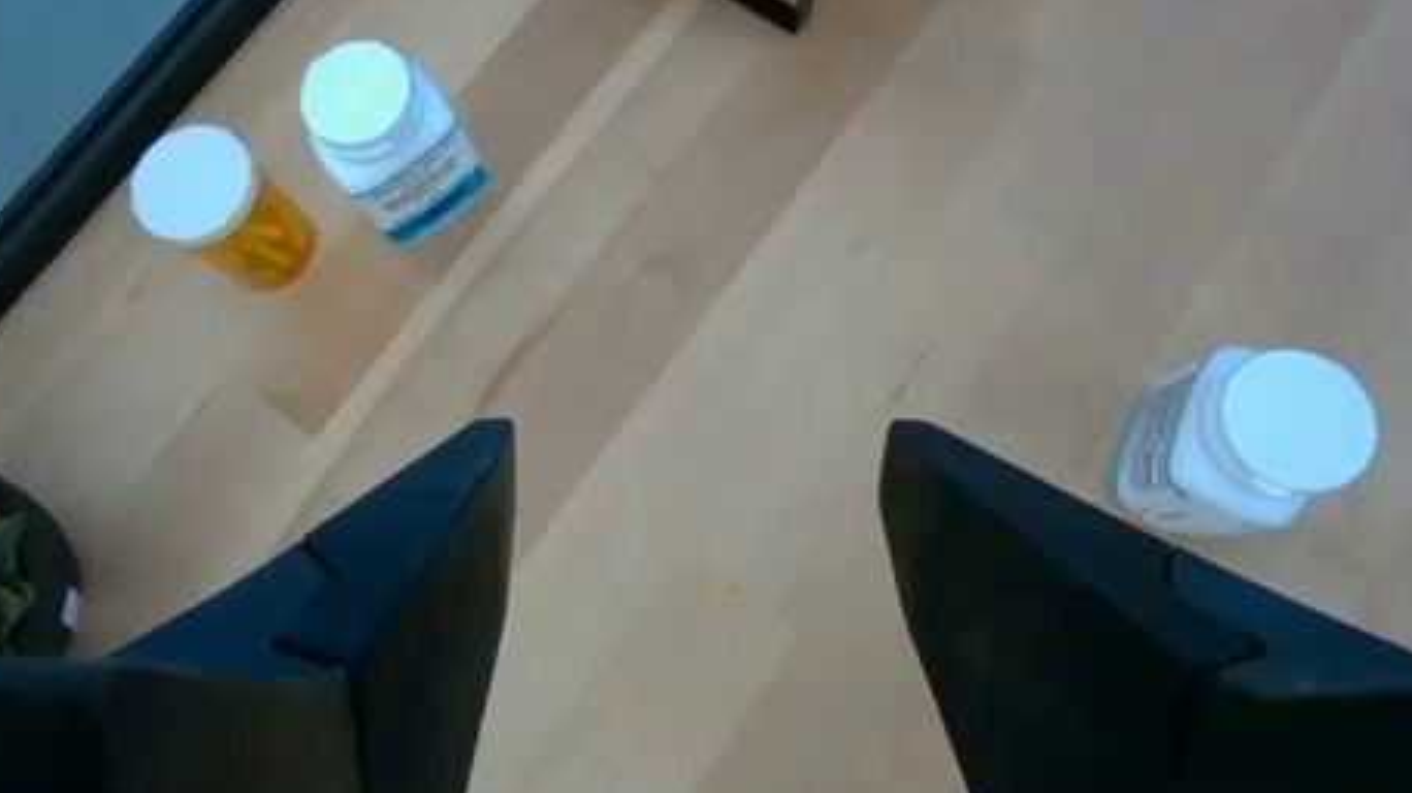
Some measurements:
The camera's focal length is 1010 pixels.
**If the white cap at (196, 184) shifted slightly right in the frame, would the horizontal distance between the white cap at (196, 184) and the white bottle at (1249, 438) shrink?**
Yes

**If the items were numbered upward starting from the bottom of the picture, which of the white cap at (196, 184) or the white bottle at (1249, 438) gets the larger number?**
The white cap

**If the image were mirrored left to right before planning, on which side, right or left, would the white bottle at (1249, 438) appear?**
Left

**With y growing downward, would a filter keeping objects whose y is smaller than the y of the white cap at (196, 184) keep the white bottle at (1249, 438)?**
No

